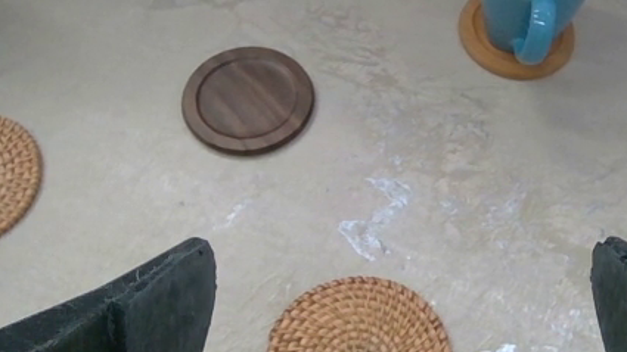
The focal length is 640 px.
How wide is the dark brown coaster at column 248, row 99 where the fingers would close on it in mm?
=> 90
